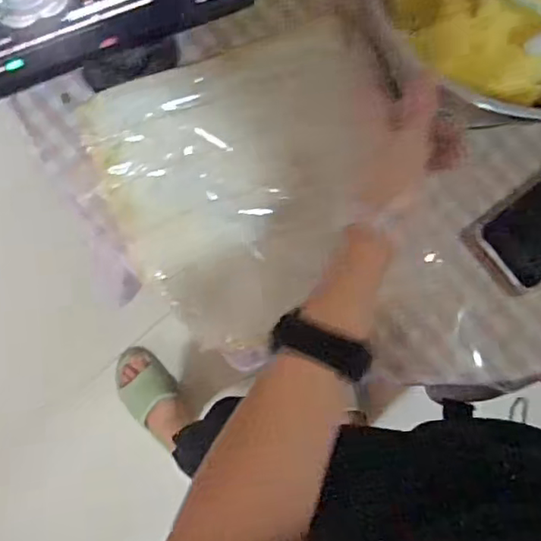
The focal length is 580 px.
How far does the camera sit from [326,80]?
0.537 metres

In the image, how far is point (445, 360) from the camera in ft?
1.817

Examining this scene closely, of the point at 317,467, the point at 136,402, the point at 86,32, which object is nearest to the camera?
the point at 317,467

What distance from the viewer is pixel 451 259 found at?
557 mm

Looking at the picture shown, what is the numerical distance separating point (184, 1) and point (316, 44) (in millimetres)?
143

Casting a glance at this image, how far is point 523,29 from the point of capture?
45.0 centimetres

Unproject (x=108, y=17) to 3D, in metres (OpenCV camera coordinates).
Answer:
(-0.132, -0.207, 0.463)

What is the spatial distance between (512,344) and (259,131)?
31.0 cm

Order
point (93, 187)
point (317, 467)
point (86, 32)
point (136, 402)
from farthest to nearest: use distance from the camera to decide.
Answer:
point (136, 402), point (93, 187), point (86, 32), point (317, 467)

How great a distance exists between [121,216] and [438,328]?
31.4 cm

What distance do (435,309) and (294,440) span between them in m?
0.245

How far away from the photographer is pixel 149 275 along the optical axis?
1.772 feet

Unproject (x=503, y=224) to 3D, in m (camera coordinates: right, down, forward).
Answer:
(0.219, -0.044, 0.556)

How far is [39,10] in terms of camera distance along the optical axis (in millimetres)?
445

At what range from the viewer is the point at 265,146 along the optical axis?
0.546 meters

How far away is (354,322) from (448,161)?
149 mm

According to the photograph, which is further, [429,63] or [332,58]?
[332,58]

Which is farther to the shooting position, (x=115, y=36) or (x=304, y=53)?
(x=304, y=53)

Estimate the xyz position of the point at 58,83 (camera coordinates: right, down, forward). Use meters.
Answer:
(-0.204, -0.180, 0.548)

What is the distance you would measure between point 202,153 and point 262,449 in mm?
294

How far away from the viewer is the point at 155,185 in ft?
1.771

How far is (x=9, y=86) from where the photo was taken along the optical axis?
46.7 centimetres

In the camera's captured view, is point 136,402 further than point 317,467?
Yes
